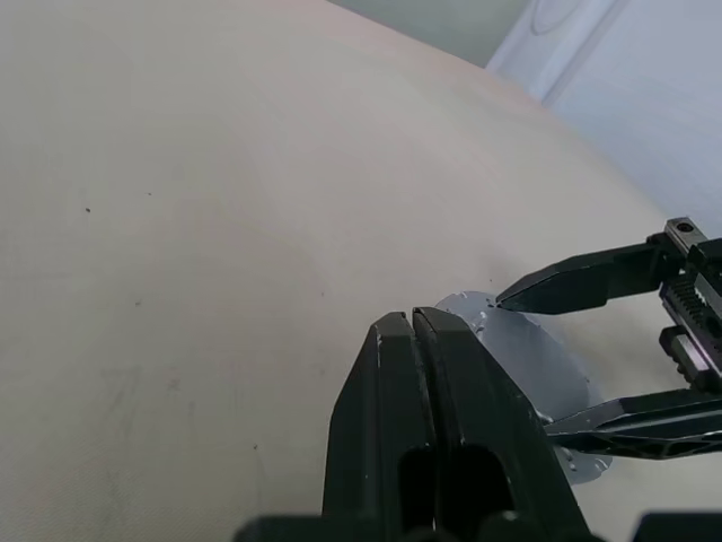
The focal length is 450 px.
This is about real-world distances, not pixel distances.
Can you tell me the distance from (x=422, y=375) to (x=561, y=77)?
1073mm

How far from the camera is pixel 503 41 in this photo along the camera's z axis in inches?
38.93

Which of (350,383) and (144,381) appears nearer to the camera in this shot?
(350,383)

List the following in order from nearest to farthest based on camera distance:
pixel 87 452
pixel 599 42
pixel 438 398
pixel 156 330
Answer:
pixel 438 398 → pixel 87 452 → pixel 156 330 → pixel 599 42

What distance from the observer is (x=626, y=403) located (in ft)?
0.497

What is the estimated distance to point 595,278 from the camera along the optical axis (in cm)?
19.9

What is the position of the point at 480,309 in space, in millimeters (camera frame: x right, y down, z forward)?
(54, 16, 202)

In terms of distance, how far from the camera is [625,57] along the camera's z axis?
2.828 ft

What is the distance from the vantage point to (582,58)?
92.2 centimetres

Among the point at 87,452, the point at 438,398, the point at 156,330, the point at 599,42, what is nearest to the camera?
the point at 438,398

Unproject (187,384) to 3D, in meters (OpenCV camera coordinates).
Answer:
(-0.058, 0.037, 0.148)

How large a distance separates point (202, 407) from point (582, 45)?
1.065 meters

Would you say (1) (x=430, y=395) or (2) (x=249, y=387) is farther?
(2) (x=249, y=387)

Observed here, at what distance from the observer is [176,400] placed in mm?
143

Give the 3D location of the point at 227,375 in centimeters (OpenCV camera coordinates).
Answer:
(-4.7, 3.6, 15.7)

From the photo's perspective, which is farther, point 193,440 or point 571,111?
point 571,111

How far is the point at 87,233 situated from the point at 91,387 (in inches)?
2.65

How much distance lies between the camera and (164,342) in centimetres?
15.4

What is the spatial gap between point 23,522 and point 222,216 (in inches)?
5.41

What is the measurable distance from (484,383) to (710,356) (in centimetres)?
13.9

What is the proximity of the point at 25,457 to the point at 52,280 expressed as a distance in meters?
0.061

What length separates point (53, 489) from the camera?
0.114 metres

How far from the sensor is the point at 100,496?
0.118 meters
